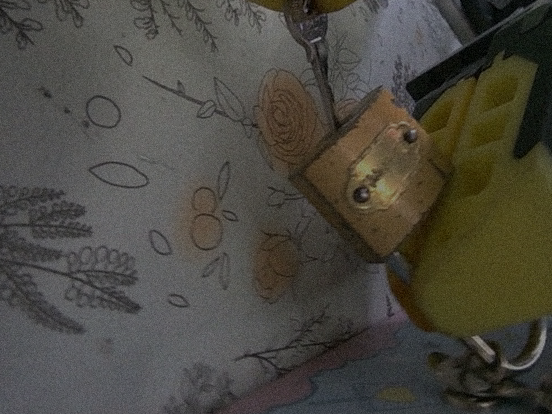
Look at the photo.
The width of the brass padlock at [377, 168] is 0.028 m.
